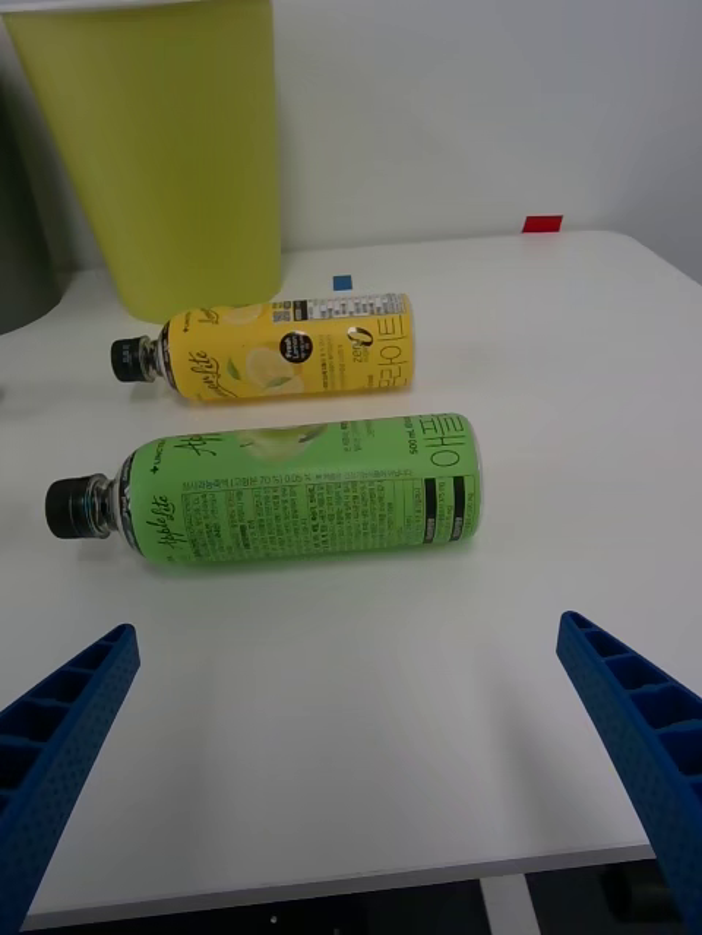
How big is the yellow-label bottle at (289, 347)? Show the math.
Real size ≈ 20.3 cm
Opposite edges: (113, 362), (413, 338)
Apparent size = √((413 - 113)² + (362 - 338)²) = 301 px
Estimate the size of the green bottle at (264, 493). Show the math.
Real size ≈ 20.3 cm
Opposite edges: (45, 512), (480, 475)
Apparent size = √((480 - 45)² + (512 - 475)²) = 437 px
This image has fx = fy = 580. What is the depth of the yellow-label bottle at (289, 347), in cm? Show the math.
Depth = focal length × real size / apparent size = 580 × 20.3 / 301 = 39.1 cm
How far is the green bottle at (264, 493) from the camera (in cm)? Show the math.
Depth = focal length × real size / apparent size = 580 × 20.3 / 437 = 26.9 cm
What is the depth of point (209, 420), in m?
0.395
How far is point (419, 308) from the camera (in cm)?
51.8
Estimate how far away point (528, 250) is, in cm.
61.9
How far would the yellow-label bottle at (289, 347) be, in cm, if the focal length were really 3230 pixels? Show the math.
Depth = focal length × real size / apparent size = 3230 × 20.3 / 301 = 217.8 cm
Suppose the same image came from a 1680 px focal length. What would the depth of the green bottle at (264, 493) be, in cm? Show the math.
Depth = focal length × real size / apparent size = 1680 × 20.3 / 437 = 78.0 cm
